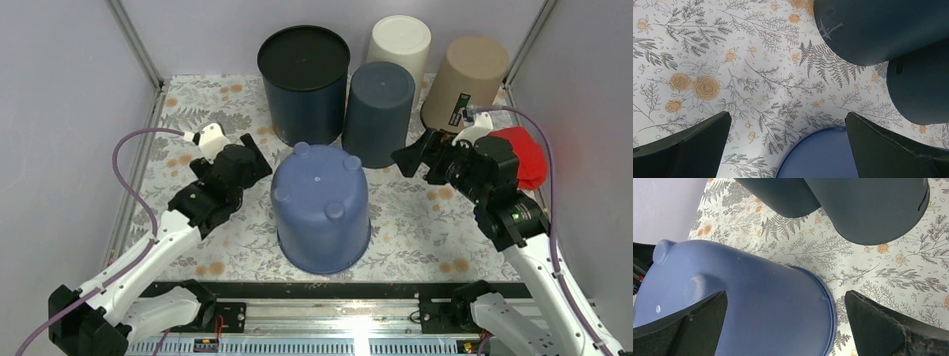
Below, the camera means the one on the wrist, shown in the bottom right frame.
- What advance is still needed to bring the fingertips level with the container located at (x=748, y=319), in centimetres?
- Estimated 2.5 centimetres.
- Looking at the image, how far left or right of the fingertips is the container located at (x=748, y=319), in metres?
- Close to 0.043 metres to the left.
